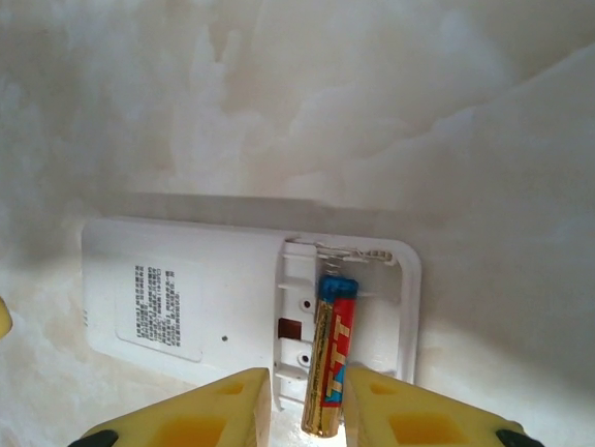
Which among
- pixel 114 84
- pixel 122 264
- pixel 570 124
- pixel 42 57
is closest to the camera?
pixel 570 124

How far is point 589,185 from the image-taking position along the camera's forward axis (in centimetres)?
9.1

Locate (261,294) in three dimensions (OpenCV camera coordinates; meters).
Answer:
(-0.010, 0.020, 0.115)

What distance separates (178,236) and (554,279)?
0.355ft

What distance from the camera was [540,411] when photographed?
0.320 ft

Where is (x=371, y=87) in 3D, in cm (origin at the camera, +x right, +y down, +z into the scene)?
(2.1, -3.8, 11.5)

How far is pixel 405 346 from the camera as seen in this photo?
0.113 meters

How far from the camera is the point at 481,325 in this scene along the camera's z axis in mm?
103

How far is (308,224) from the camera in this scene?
0.127 meters

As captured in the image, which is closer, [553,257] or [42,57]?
[553,257]

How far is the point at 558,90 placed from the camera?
3.69 inches

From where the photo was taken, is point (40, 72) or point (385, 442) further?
point (40, 72)

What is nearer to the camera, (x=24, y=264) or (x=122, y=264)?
(x=122, y=264)

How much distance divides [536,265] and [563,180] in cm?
2.1

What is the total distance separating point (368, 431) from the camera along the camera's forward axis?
6.3 centimetres

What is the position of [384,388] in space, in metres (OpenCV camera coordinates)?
(0.017, 0.032, 0.078)

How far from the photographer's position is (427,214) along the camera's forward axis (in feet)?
0.358

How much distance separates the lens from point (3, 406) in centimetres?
22.4

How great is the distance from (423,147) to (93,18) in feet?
0.490

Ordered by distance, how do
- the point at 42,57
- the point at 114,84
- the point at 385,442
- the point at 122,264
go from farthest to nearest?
the point at 42,57, the point at 114,84, the point at 122,264, the point at 385,442

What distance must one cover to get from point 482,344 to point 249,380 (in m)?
0.062

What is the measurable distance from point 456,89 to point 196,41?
92 millimetres
